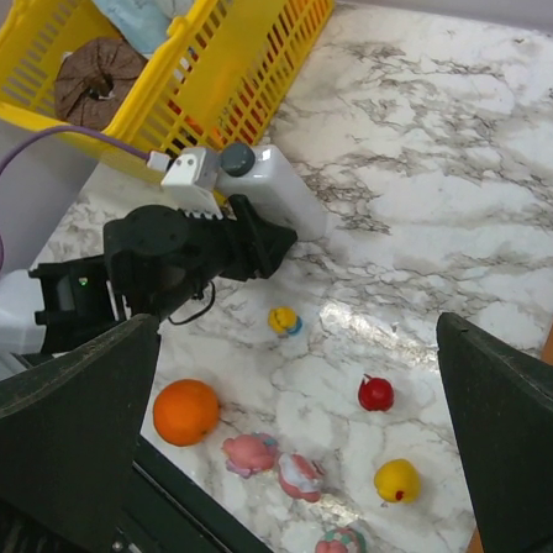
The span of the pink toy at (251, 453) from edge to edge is 0.040 m.
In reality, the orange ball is 0.073 m wide.
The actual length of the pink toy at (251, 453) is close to 0.058 m.
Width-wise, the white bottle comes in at 0.069 m.
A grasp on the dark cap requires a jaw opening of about 0.035 m.
